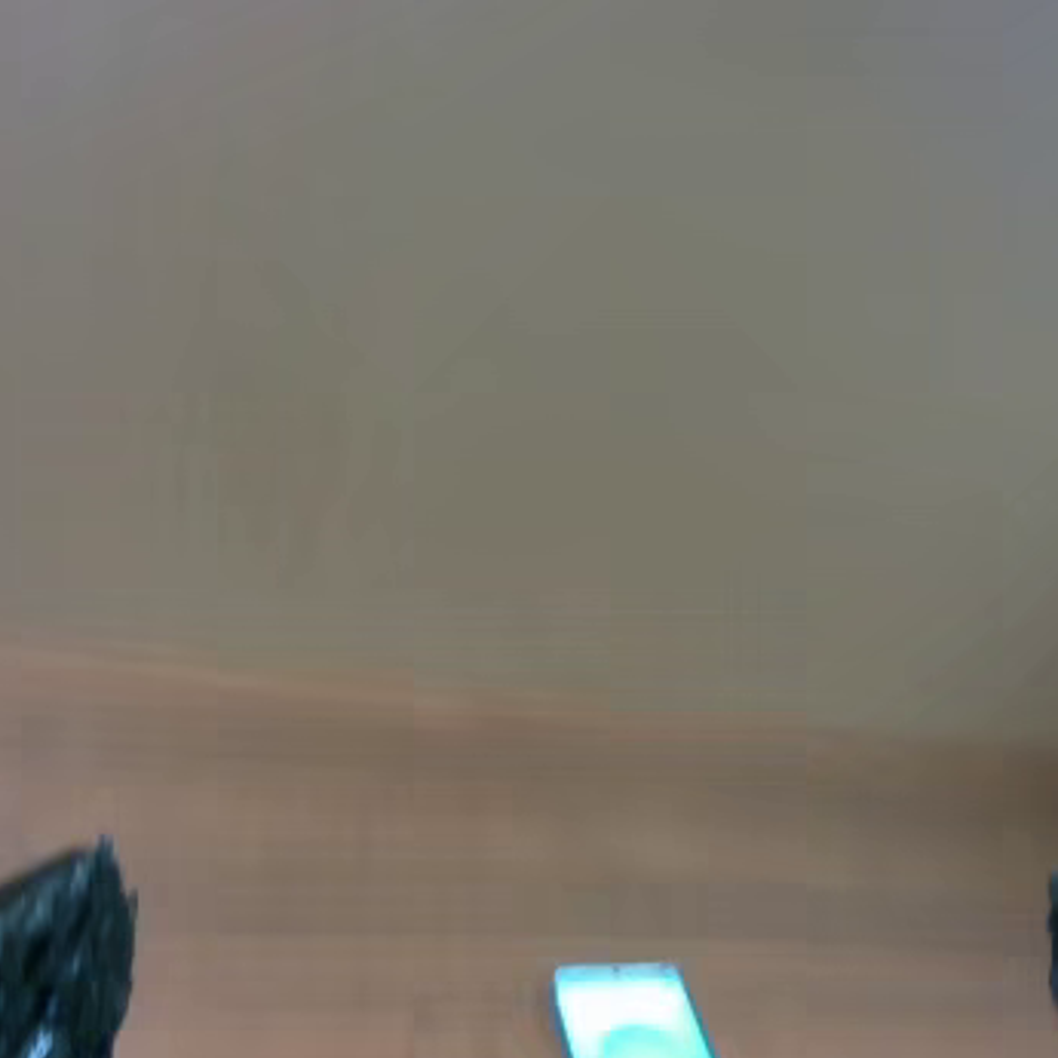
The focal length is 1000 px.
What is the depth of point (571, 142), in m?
0.573
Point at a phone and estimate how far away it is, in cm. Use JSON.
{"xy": [642, 1056], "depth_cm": 45.6}
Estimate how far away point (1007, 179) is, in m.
0.634
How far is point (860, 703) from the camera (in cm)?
80.2
